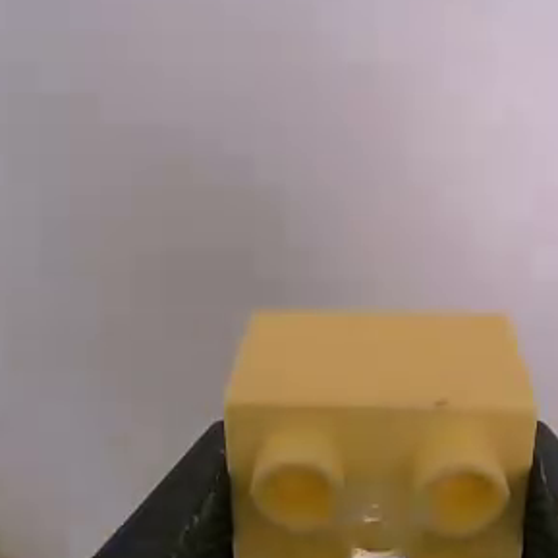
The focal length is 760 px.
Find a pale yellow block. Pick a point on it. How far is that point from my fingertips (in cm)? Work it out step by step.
Where the fingertips would meet: pixel (367, 466), depth: about 9.5 cm
Pale yellow block: pixel (379, 427), depth: about 7.7 cm
Forward = object depth - fingertip depth = 7.7 - 9.5 = -1.8 cm
Right of the fingertips: about 0.1 cm
Down from the fingertips: about -1.0 cm
Distance = sqrt(forward^2 + right^2 + down^2) = sqrt((-1.8)^2 + 0.1^2 + (-1.0)^2) = 2.1 cm
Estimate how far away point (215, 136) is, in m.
0.192
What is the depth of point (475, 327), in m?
0.095
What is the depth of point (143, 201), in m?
0.194
